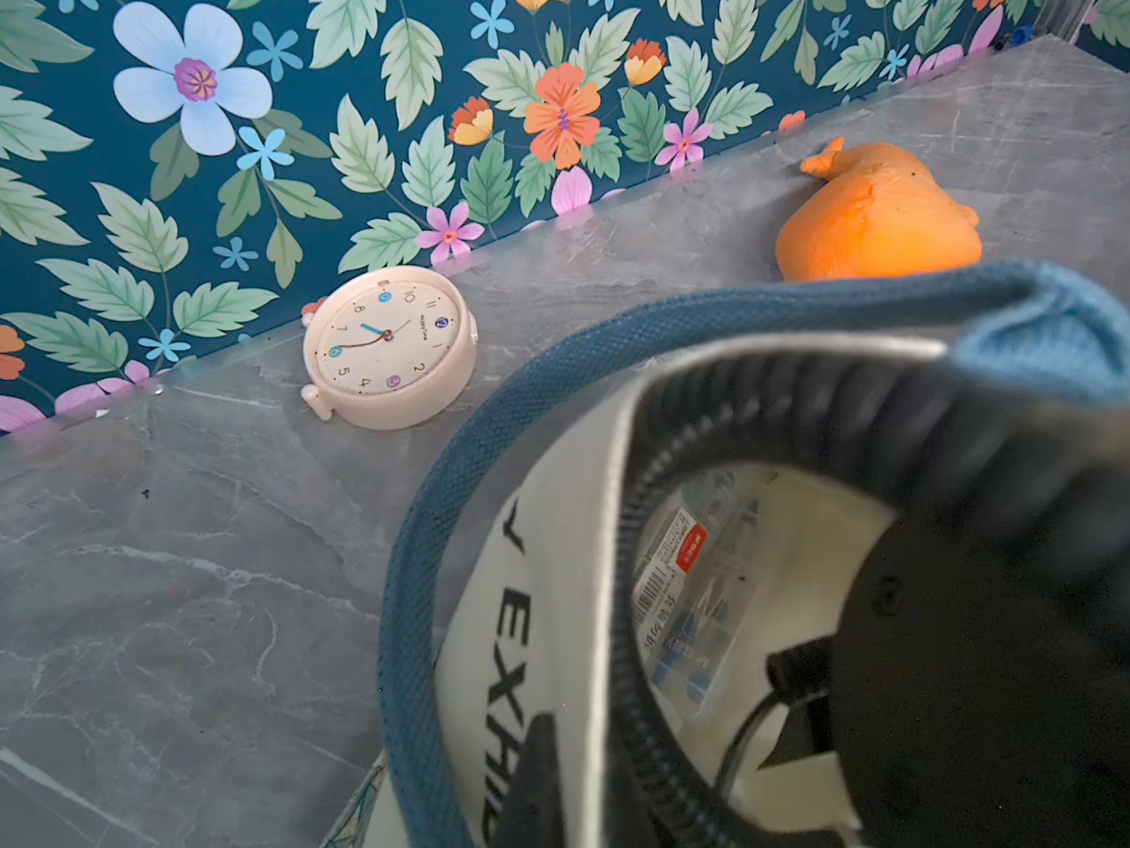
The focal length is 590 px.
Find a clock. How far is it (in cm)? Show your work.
Pixel: (392, 331)
Opposite edges: (304, 344), (475, 351)
Apparent size = √((475 − 304)² + (351 − 344)²) = 171 px
Physical size ≈ 13.1 cm
Distance from the camera = focal length × physical size ÷ apparent size = 590 × 13.1 ÷ 171 = 45.2 cm
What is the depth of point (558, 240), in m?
0.535
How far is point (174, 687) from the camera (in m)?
0.358
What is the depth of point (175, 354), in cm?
50.6
